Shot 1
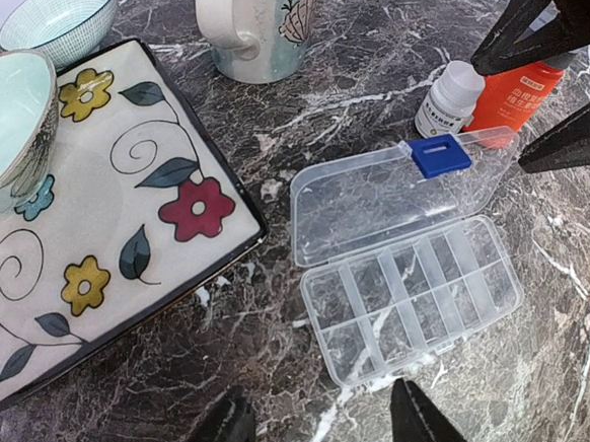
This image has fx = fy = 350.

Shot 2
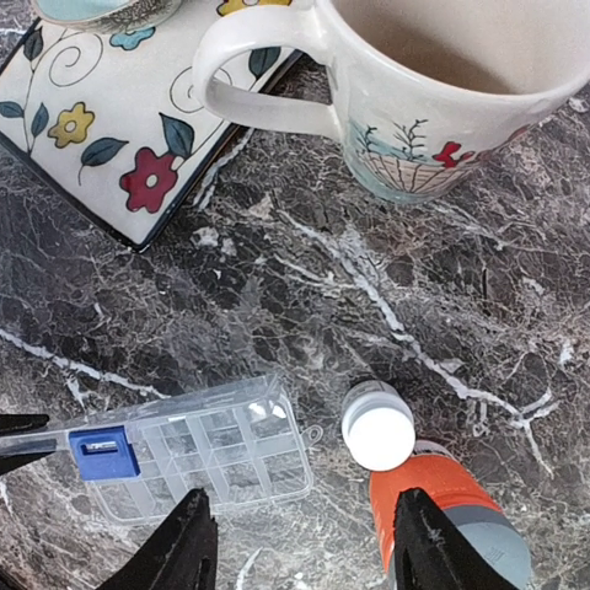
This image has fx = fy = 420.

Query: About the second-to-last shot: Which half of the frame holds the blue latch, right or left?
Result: Right.
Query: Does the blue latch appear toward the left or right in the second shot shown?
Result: Left.
